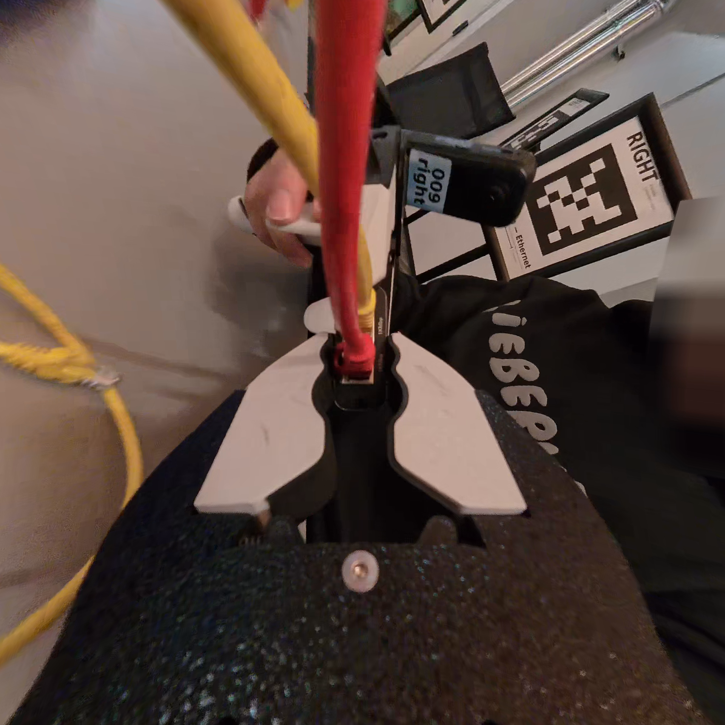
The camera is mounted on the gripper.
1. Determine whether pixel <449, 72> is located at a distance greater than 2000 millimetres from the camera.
No
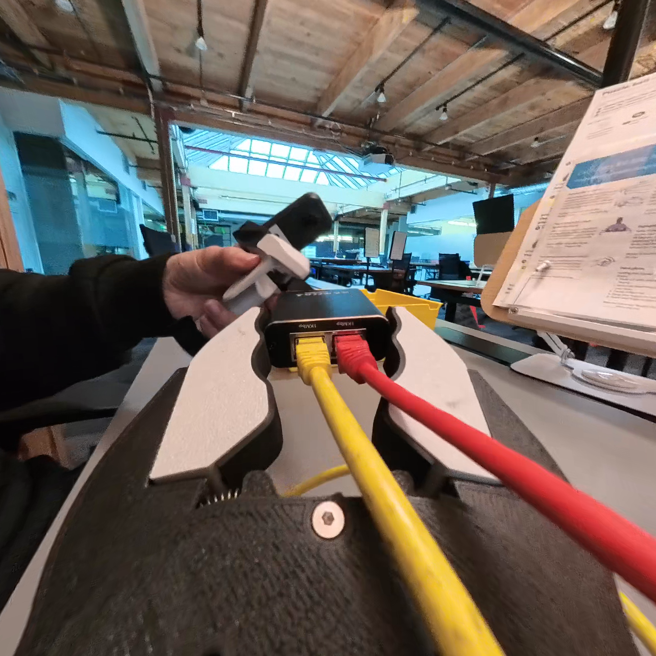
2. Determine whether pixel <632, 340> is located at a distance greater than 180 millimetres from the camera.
Yes
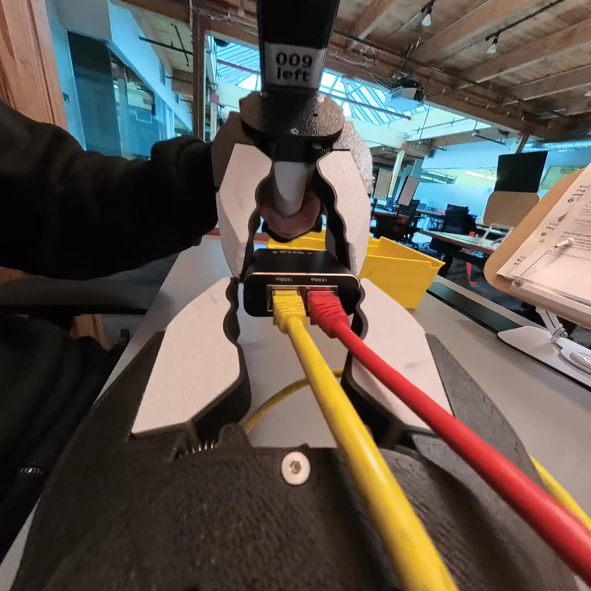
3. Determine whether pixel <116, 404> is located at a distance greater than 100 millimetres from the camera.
No
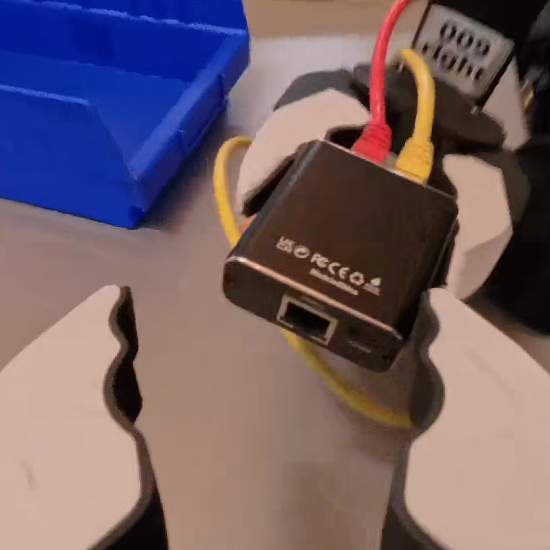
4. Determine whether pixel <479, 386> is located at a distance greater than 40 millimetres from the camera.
Yes
